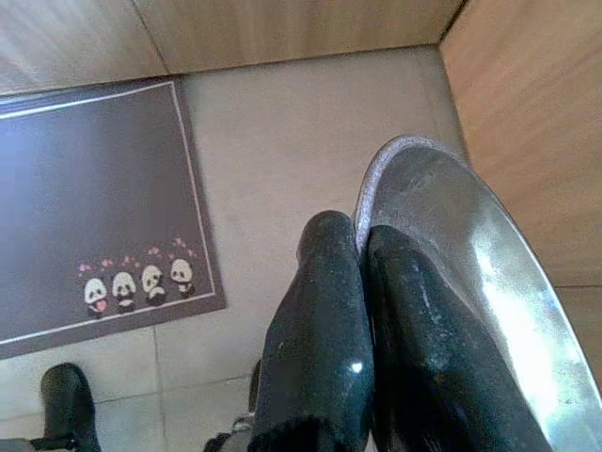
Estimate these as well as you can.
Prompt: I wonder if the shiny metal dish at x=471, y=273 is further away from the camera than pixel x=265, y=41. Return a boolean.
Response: False

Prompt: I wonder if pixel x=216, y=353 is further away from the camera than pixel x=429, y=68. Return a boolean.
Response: False

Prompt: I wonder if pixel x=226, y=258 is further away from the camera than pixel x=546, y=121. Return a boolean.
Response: True

